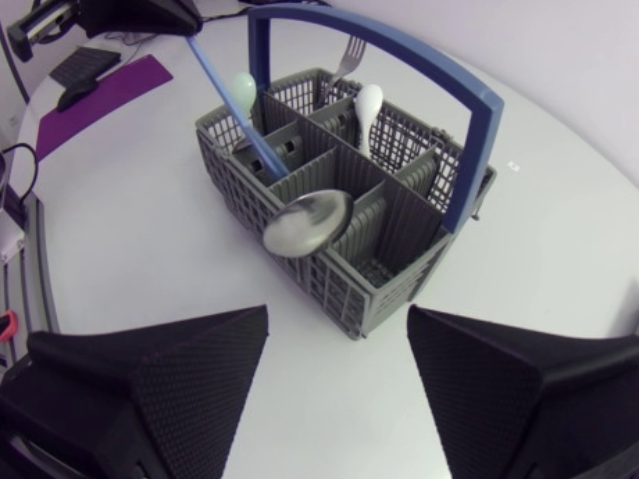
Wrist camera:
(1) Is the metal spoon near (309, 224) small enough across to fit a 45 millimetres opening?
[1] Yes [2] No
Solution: 1
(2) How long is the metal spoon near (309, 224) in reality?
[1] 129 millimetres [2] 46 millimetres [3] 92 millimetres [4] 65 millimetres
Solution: 2
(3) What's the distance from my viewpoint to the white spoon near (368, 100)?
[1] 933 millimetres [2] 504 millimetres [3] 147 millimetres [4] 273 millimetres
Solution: 4
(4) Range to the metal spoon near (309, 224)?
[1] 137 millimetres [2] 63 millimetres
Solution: 1
